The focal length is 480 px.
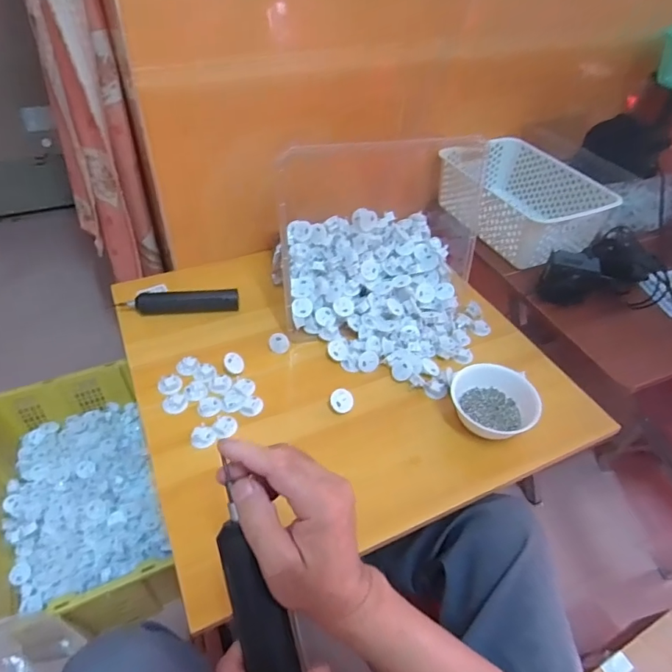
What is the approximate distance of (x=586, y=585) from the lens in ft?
3.382

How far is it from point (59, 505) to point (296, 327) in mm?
547

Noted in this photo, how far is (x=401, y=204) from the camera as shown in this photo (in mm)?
999

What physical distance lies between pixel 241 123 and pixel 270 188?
0.119 metres

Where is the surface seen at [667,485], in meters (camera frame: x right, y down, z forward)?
(0.777, 0.351, 1.127)

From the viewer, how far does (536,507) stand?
1.106 metres

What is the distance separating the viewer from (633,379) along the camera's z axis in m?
0.986

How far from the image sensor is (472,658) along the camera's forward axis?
35.1 cm

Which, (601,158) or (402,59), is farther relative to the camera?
(601,158)

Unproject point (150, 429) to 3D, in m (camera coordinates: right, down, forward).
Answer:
(-0.243, 0.122, 0.628)

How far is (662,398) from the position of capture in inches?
38.51

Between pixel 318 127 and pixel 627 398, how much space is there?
2.801ft

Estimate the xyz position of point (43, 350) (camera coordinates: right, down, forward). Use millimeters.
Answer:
(-1259, 62, 2069)

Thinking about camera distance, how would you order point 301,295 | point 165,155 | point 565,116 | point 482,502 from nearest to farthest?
point 482,502, point 301,295, point 165,155, point 565,116

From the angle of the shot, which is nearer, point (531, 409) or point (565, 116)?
point (531, 409)

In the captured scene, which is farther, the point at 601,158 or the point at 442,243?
the point at 601,158

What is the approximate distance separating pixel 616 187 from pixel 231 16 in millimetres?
820

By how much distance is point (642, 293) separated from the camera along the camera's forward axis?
0.820 meters

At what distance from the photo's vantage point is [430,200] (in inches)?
39.76

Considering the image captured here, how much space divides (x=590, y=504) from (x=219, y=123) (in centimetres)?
110.6

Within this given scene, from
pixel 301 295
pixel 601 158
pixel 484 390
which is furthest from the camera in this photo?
pixel 601 158

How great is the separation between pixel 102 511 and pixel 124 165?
61.4cm

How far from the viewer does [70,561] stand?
805 millimetres
